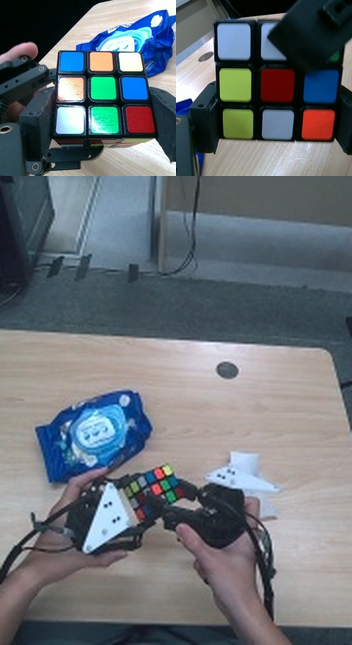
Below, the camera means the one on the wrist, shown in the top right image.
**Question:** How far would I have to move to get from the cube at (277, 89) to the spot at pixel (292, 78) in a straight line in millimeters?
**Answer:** Looks like 9 mm.

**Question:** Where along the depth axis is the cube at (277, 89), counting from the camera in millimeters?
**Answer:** Roughly 76 mm.

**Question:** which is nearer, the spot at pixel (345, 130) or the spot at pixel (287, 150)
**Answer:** The nearer one is the spot at pixel (345, 130).

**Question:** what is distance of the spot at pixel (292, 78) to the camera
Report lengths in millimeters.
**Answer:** I'd estimate 74 mm.

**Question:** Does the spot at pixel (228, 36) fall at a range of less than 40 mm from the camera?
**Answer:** no

